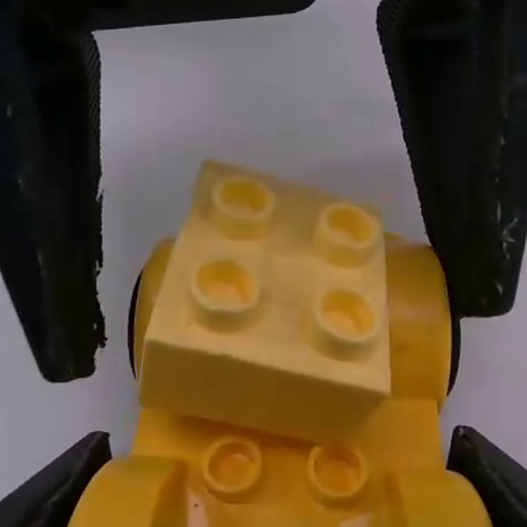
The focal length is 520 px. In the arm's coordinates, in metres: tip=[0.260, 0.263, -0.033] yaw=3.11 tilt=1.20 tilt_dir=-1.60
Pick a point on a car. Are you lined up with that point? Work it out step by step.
Car: at (283, 521)
Going straight down, the gripper lands at: (282, 459)
Error right in the picture ≈ 0.001 m
Error up in the picture ≈ -0.016 m
Picture right, in the arm's axes = (cos(yaw), sin(yaw)) = (cos(3.11), sin(3.11)) = (-1.000, 0.032)
Picture up, in the arm's axes = (-sin(yaw), cos(yaw)) = (-0.032, -1.000)
Move = error right × picture right + error up × picture up = 0.001 × (-1.000, 0.032) + (-0.016) × (-0.032, -1.000) = (0.000, 0.016) m
Goal = tip + move = (0.260, 0.263) + (0.000, 0.016) = (0.260, 0.279) m
Length of the move = √(0.000² + 0.016²) = 0.016 m
Lined up (within 0.02 m)? 0.016 < 0.02, so yes
